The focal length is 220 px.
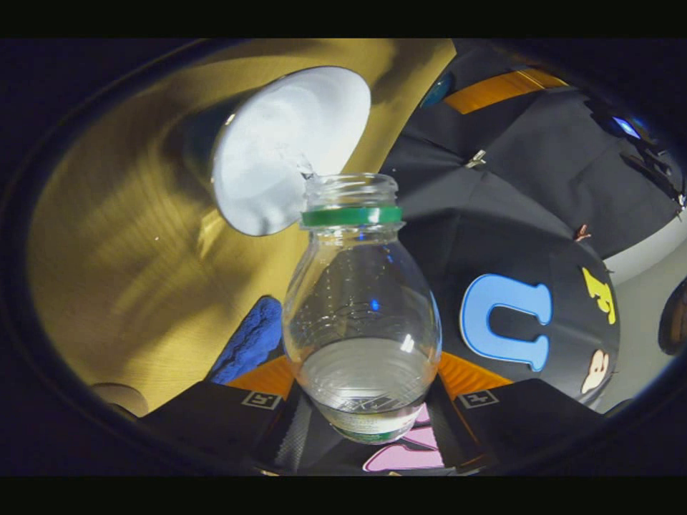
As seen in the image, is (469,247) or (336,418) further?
(469,247)

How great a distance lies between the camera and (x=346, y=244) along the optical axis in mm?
80

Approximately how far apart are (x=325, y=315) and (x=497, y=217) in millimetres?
542

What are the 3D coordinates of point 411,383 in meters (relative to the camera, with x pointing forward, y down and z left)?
(0.074, 0.061, -0.028)

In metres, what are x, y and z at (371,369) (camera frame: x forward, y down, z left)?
(0.072, 0.048, -0.010)

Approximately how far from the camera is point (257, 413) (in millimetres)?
53

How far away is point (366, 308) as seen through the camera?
0.075 metres

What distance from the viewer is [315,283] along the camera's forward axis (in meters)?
0.081

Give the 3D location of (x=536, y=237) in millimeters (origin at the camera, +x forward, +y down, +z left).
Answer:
(375, -76, -484)

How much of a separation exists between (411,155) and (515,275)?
473 mm

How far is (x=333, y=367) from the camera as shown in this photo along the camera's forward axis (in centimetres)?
7.4

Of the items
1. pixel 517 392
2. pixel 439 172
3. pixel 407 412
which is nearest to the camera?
pixel 517 392

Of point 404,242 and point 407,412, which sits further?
point 404,242

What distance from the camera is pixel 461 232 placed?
18.04 inches

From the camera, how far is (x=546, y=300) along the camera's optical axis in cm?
33.2

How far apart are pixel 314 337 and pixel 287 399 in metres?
0.039

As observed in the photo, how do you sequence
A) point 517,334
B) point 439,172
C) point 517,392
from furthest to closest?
1. point 439,172
2. point 517,334
3. point 517,392

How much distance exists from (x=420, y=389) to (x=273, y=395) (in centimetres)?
6.7

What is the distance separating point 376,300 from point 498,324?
18.85 inches

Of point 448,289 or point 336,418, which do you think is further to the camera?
point 448,289

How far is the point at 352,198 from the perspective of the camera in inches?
3.03

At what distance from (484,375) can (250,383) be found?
11.9 cm

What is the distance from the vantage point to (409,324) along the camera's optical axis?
0.075m
